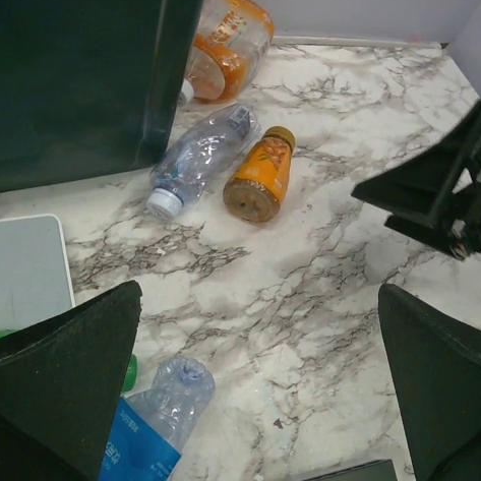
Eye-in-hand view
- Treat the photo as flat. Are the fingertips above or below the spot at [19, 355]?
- Above
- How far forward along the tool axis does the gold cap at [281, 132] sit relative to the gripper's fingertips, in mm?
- About 313 millimeters
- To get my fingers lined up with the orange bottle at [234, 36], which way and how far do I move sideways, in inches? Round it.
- Left by 2 inches
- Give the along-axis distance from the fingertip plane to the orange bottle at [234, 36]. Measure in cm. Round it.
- About 43 centimeters
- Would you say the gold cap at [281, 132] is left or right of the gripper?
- Right
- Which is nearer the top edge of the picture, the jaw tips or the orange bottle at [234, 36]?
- The orange bottle at [234, 36]
